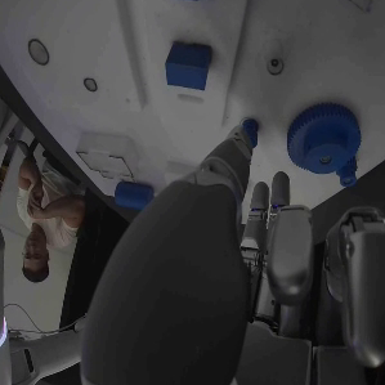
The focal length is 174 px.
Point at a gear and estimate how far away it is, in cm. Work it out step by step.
Pixel: (324, 136)
Edge pixels: (318, 173), (329, 102)
Size in pixels = √((329 - 318)² + (173 - 102)²) = 72 px
True size ≈ 4.8 cm
Depth = focal length · true size / size in pixels = 174 · 4.8 / 72 = 11.6 cm
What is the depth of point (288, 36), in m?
0.072
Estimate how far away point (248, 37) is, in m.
0.079
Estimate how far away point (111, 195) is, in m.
0.328
